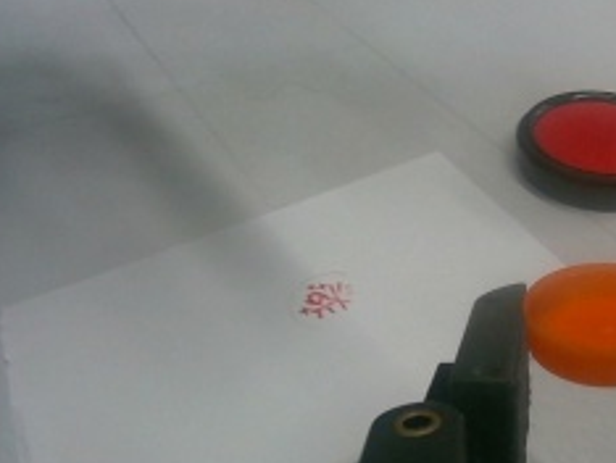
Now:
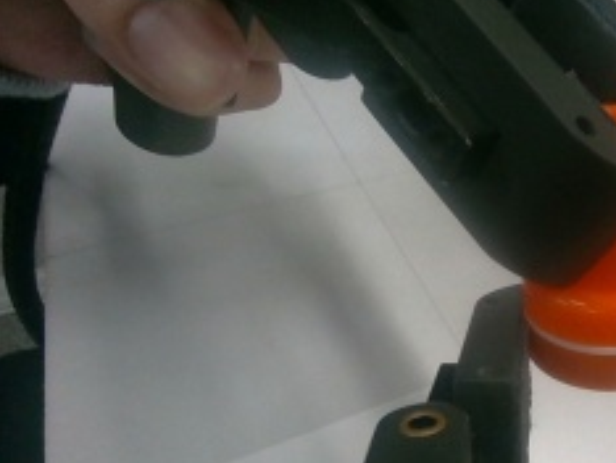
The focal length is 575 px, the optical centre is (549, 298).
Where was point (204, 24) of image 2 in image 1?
out of view
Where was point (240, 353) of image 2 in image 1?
[61, 220]
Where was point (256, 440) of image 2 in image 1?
[77, 276]
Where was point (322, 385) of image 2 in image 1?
[137, 234]
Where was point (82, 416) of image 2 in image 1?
out of view
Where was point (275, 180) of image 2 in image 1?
[93, 93]
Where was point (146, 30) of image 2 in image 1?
out of view
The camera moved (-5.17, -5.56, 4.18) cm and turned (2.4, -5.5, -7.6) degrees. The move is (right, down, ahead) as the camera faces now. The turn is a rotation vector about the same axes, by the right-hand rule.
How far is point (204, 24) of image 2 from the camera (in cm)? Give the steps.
In image 1: out of view, so can't triangulate
Depth by eye ~ 11.4 cm
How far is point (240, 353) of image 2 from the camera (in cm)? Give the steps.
In image 1: (61, 220)
Lens distortion: small
Without the rotation = (61, 220) rotated by (-2.4, 5.5, 7.6) degrees = (163, 194)
Parallax in y = 194 - 353 = -159 px
Pixels from centre = 194 - 298 = -104 px
Depth = (focal length * move down - pixels from centre * move ahead) / parallax = (575 * (-5.56) - (-104) * 4.18) / (-159) = (-3197 - (-434.72)) / (-159) = -2762.28 / (-159) = 17.4 cm
